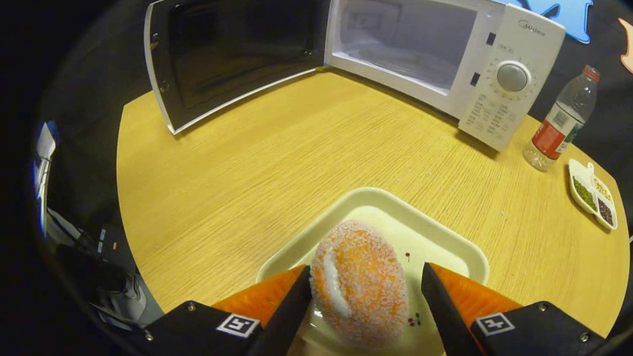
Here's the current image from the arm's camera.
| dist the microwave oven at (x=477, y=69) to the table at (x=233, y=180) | 34 cm. |
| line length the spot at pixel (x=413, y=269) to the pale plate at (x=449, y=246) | 4 cm. |
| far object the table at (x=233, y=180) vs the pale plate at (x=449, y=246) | The table. |
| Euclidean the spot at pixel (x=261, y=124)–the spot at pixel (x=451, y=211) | 26 cm. |
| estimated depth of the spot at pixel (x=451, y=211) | 19 cm. |
